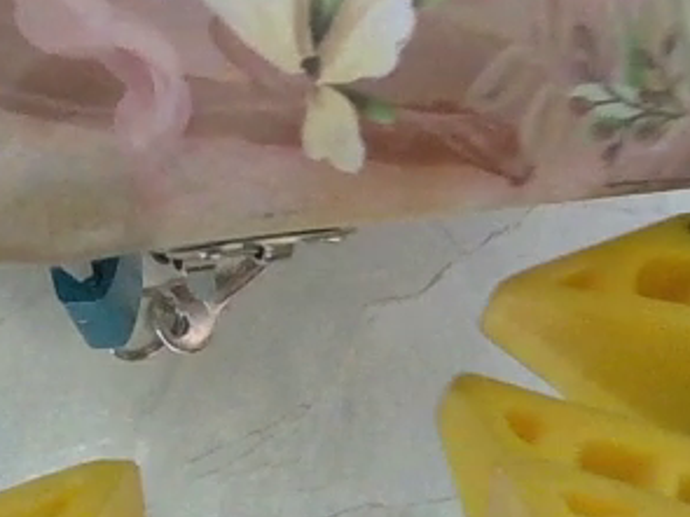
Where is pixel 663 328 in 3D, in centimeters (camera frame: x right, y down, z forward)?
(5.0, 1.1, 14.8)

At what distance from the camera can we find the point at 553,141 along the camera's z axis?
0.373ft

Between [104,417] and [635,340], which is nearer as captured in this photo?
[635,340]

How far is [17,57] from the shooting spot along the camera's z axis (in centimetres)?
6.9

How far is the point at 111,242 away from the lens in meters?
0.078

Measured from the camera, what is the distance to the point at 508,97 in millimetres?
107

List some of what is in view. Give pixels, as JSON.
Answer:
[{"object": "padlock", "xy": [97, 298]}]

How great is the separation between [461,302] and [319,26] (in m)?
0.160

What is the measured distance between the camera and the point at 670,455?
13.0cm

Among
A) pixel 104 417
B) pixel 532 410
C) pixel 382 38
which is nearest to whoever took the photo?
pixel 382 38

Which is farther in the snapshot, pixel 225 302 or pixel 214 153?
pixel 225 302

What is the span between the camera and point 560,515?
3.09 inches

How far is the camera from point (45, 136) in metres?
0.072

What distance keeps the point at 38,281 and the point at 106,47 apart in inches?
3.90

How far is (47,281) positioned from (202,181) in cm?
9.2

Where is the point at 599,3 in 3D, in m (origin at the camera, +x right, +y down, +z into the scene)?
(0.032, -0.032, 0.113)

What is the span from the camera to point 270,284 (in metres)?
0.198
